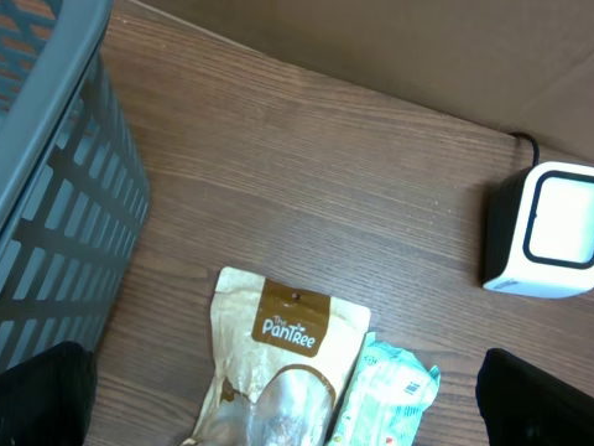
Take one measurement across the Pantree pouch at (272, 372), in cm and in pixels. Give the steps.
Actual span: about 12.2 cm
Endpoints: (214, 357), (341, 391)
Apparent span = sqrt((341 - 214)^2 + (391 - 357)^2) = 131 px
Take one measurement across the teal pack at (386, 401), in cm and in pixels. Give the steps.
Actual span: about 7.5 cm
Endpoints: (348, 388), (422, 414)
Apparent span = sqrt((422 - 348)^2 + (414 - 388)^2) = 78 px
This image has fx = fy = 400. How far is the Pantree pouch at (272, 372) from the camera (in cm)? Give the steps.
Distance = focal length * actual span / apparent span = 400 * 12.2 / 131 = 37.3 cm
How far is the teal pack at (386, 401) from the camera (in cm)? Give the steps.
Distance = focal length * actual span / apparent span = 400 * 7.5 / 78 = 38.5 cm
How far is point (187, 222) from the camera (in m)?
0.417
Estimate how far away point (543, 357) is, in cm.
40.8
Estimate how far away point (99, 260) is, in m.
0.302
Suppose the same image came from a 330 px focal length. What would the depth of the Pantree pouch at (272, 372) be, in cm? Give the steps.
Distance = focal length * actual span / apparent span = 330 * 12.2 / 131 = 30.7 cm
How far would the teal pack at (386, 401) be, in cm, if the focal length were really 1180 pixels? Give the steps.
Distance = focal length * actual span / apparent span = 1180 * 7.5 / 78 = 113.5 cm
